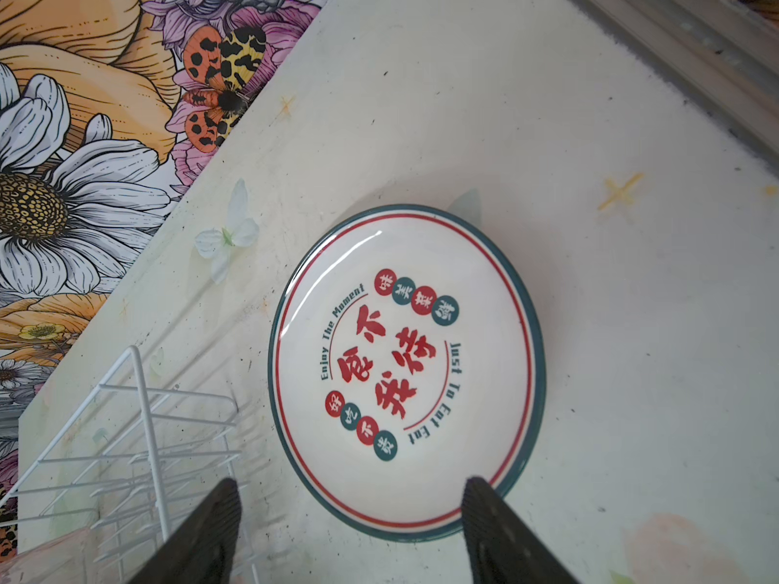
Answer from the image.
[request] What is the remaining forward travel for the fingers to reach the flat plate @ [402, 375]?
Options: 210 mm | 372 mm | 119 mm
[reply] 119 mm
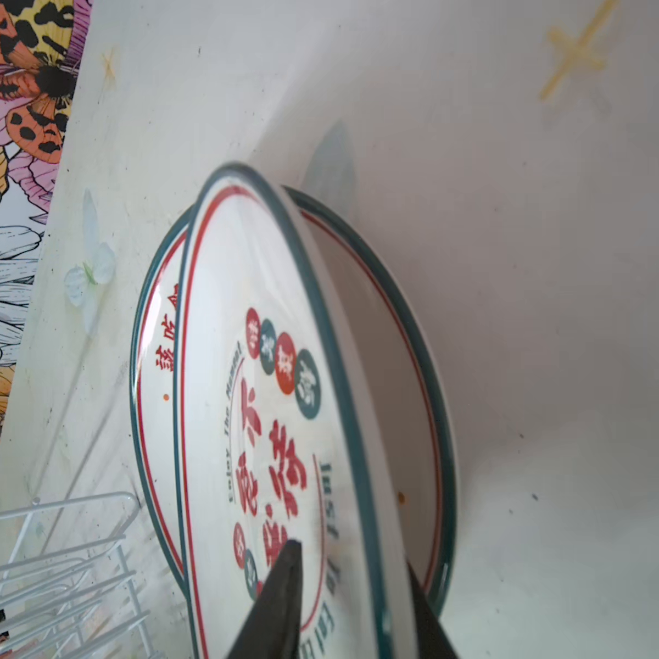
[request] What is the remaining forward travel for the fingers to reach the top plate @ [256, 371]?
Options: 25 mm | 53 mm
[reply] 53 mm
